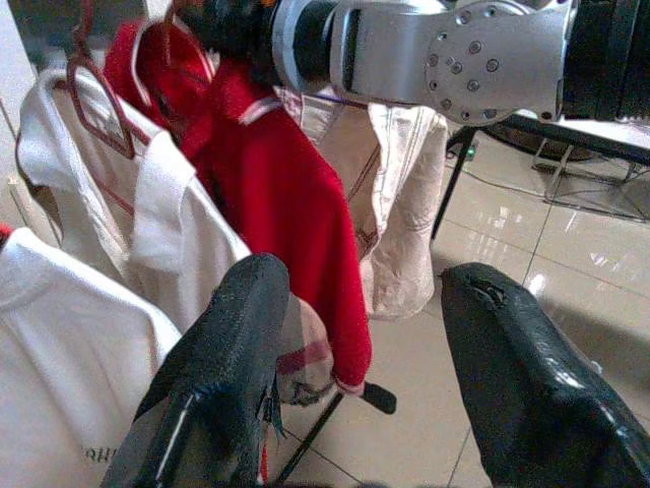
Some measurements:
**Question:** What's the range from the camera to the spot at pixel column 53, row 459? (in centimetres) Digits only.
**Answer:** 31.3

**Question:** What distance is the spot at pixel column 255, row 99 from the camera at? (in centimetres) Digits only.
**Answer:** 28.7

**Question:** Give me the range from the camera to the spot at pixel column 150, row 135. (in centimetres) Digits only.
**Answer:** 28.6

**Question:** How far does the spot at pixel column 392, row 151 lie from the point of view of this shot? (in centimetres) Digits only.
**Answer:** 51.9

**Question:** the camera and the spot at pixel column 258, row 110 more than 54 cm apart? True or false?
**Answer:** False.

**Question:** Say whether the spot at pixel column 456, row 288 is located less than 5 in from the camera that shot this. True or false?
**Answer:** True.

